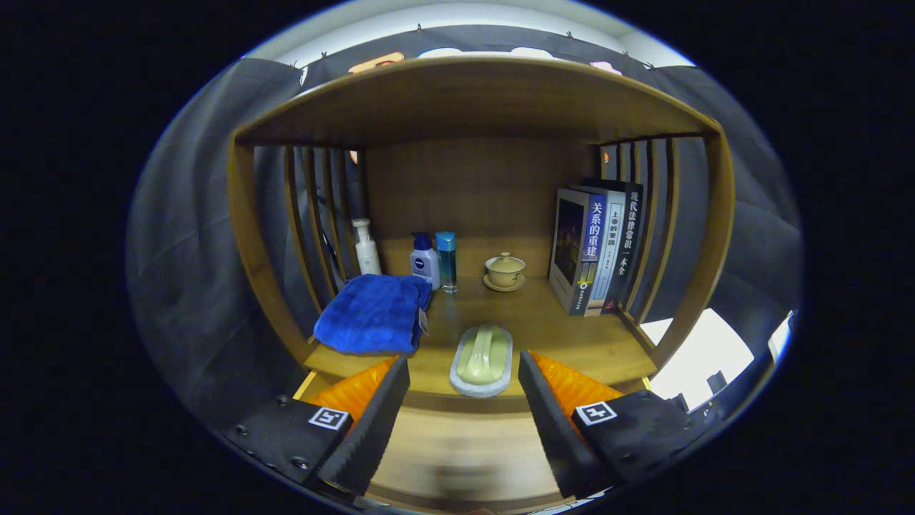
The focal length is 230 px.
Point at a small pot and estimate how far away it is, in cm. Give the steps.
Location: (506, 267)
Endpoints: (489, 278), (523, 261)
Size in the image = √((523 - 489)² + (278 - 261)²) = 38 px
True size ≈ 8.5 cm
Depth = focal length · true size / size in the image = 230 · 8.5 / 38 = 51.4 cm
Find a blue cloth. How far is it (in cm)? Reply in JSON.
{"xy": [367, 324], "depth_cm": 33.1}
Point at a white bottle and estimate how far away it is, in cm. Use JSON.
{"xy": [367, 252], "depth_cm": 47.6}
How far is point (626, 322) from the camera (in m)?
0.346
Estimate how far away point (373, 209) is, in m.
0.540
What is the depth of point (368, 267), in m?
0.485
